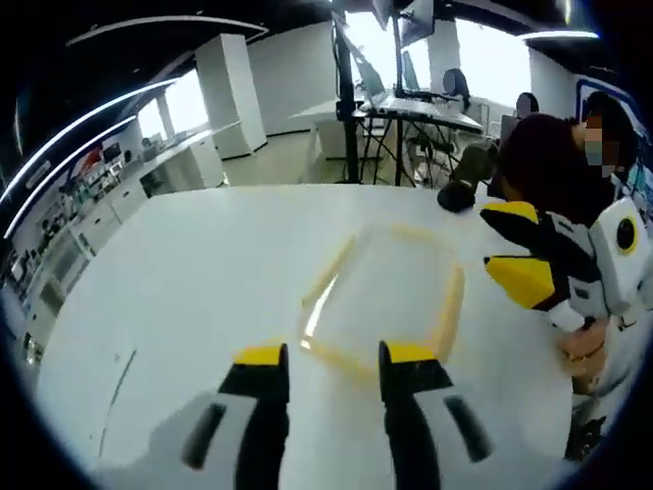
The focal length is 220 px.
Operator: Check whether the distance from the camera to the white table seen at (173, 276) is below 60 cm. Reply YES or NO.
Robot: YES
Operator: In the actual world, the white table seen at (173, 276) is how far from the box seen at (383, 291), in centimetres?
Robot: 32.8
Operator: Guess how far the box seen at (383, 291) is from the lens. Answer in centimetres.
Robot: 23.3
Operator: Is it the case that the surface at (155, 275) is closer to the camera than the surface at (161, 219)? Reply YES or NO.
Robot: YES
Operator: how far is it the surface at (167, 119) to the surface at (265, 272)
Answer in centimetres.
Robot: 600.5
